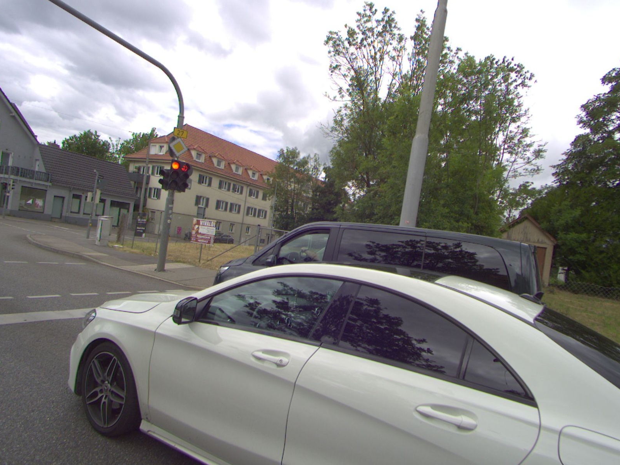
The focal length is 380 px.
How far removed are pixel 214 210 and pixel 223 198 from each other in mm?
2449

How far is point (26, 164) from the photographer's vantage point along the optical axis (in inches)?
1527

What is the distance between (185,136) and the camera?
1148 cm

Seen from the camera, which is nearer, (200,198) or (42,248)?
(42,248)

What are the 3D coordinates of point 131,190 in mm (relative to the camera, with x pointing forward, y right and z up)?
(45091, -20766, 4645)

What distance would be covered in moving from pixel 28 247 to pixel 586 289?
2575cm

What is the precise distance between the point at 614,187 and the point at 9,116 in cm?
4956

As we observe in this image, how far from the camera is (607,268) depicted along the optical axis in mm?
19406

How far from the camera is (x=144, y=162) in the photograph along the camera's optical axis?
51.9 m

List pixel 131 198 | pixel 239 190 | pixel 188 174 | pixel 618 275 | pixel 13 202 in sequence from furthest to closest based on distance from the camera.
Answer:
pixel 239 190, pixel 131 198, pixel 13 202, pixel 618 275, pixel 188 174

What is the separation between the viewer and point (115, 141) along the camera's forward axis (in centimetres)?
6068

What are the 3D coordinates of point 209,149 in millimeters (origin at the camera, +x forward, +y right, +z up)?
(56305, -14725, 11582)

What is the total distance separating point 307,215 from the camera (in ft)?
147

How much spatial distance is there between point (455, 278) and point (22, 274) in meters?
9.35

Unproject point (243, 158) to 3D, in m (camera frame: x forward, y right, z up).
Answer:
(63.61, -11.00, 11.67)

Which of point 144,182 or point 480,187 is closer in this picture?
point 480,187

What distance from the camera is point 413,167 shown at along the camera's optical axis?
9564 millimetres

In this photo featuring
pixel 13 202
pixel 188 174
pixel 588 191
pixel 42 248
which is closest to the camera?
pixel 188 174

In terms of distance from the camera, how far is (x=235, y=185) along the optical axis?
58057mm

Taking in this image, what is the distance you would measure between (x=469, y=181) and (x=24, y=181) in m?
38.7

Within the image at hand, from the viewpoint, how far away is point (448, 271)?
229 cm

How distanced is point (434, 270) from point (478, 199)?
10.9m

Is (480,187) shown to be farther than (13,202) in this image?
No
